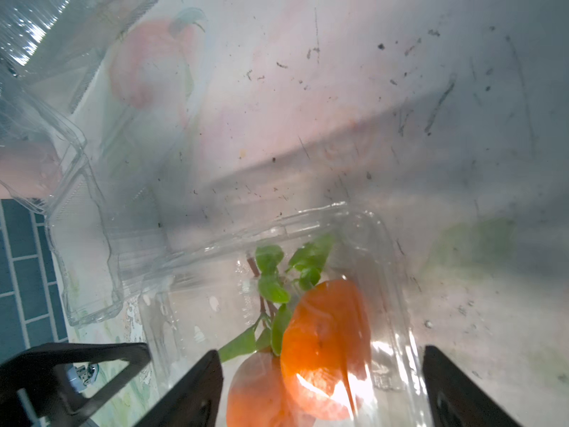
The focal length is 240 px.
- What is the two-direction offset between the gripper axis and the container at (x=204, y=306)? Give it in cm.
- left: 11.6 cm / down: 9.7 cm
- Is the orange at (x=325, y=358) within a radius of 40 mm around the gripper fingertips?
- yes
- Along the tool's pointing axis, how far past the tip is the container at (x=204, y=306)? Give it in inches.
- 4.8 in
